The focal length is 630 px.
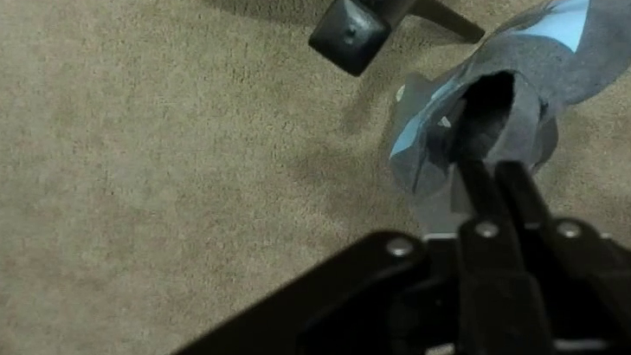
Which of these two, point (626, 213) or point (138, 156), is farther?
point (138, 156)

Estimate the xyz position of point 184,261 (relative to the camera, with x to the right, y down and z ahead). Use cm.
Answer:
(-27.4, 17.6, 139.8)

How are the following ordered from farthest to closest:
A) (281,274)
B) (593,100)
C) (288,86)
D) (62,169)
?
(62,169) > (281,274) > (288,86) > (593,100)

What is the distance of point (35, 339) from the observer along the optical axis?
1.584m

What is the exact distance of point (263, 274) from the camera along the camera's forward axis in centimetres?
133.4

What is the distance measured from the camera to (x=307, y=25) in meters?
1.195

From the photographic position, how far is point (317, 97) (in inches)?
47.80

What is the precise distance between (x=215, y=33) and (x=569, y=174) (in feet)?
2.366

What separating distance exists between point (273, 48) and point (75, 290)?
73.6cm

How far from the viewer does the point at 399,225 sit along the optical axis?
1207mm

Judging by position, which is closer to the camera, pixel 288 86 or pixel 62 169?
pixel 288 86

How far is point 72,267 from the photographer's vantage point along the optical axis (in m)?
1.504

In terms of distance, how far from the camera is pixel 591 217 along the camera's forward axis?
107.3 centimetres

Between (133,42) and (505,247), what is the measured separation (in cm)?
130.8

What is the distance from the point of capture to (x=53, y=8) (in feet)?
4.510

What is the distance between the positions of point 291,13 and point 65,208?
68.6 centimetres

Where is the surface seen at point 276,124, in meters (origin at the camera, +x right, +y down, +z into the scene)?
(-0.075, -0.105, 1.256)

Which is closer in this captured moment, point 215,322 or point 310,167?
point 310,167

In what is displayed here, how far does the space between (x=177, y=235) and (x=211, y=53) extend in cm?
39.4

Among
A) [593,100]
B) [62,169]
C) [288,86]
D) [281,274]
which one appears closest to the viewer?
[593,100]

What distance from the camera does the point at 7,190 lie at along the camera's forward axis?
1.519m

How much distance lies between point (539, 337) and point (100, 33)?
4.543 ft

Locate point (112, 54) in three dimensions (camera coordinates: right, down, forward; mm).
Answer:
(-416, -256, 1351)
